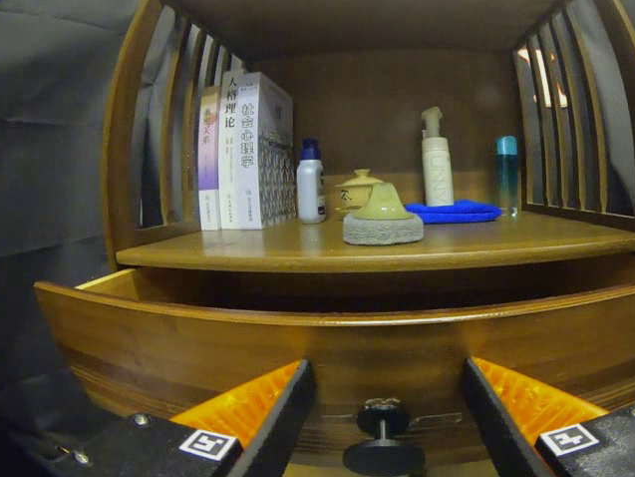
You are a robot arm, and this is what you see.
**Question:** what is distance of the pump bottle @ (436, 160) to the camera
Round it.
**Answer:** 46 centimetres from the camera.

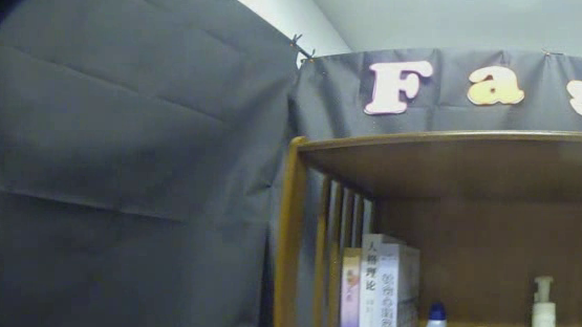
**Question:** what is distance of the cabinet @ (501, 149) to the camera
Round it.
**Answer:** 36 centimetres from the camera.

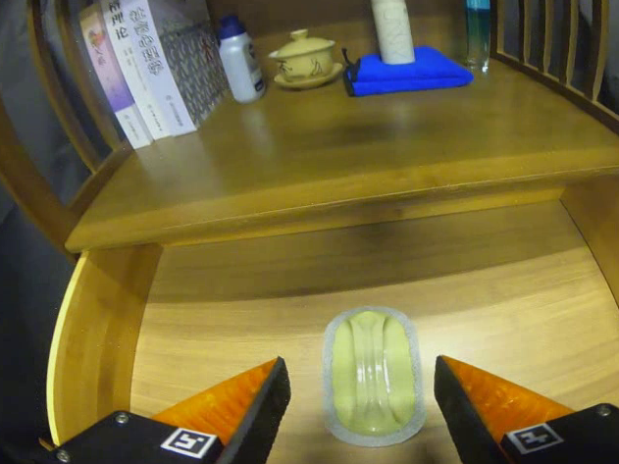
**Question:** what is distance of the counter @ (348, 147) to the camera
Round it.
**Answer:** 25 centimetres from the camera.

